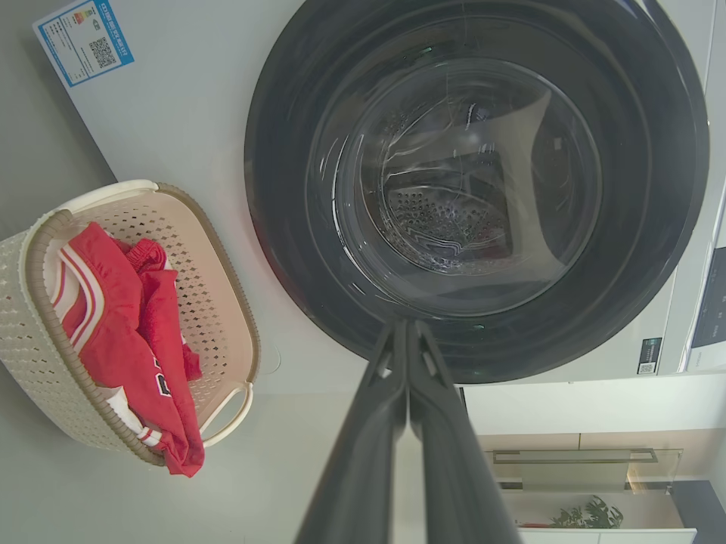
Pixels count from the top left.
Along the viewing direction, how far away is pixel column 482, row 190, in cm?
Answer: 41.1 centimeters
What distance separates pixel column 38, row 196 from the camera, in cm?
Answer: 41.8 centimeters
What's the camera's distance to pixel column 690, row 66, in cm?
Answer: 26.3 centimeters
Pixel column 255, row 67 is how far from the camera, in cm?
Answer: 36.9 centimeters
Distance from camera to pixel column 544, row 145: does it exceed 20 centimeters?
Answer: Yes
